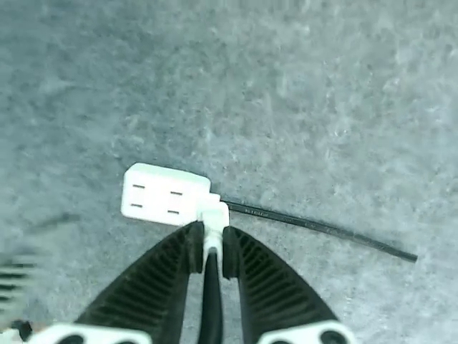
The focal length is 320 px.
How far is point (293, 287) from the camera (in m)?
0.09
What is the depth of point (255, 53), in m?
0.18
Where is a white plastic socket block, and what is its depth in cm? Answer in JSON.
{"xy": [161, 195], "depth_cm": 18.6}
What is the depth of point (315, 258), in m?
0.21
